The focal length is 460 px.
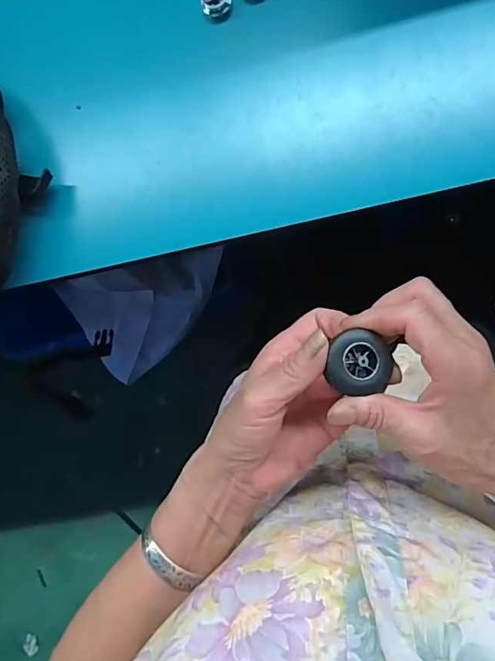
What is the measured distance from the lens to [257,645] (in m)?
0.210

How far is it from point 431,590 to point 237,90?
382 millimetres

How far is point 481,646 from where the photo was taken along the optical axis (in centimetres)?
19.9

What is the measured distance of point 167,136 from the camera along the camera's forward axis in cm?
39.4

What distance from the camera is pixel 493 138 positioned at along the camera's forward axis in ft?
1.129

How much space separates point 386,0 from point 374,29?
0.086 ft

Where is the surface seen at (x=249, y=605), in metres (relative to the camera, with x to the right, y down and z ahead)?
(0.001, 0.134, 0.230)

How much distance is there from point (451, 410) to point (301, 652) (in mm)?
133

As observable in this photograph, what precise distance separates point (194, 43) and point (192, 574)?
0.419 m

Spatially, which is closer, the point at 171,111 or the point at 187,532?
the point at 187,532

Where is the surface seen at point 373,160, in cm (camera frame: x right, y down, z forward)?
(10.3, -13.9, 36.3)

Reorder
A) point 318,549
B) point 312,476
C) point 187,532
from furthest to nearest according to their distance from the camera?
point 312,476, point 187,532, point 318,549

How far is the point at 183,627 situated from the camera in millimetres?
237

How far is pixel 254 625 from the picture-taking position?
219 mm

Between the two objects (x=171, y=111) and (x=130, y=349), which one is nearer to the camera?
(x=171, y=111)

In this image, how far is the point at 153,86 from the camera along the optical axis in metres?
0.397

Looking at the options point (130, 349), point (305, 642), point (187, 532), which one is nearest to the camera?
point (305, 642)

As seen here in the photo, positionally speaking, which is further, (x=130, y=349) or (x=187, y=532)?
(x=130, y=349)

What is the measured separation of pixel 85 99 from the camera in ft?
1.326

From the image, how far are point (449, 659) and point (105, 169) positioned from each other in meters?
0.413

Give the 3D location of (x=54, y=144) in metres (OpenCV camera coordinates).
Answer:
(-0.177, -0.172, 0.417)

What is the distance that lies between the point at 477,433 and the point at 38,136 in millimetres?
429

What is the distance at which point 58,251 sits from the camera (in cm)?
41.8
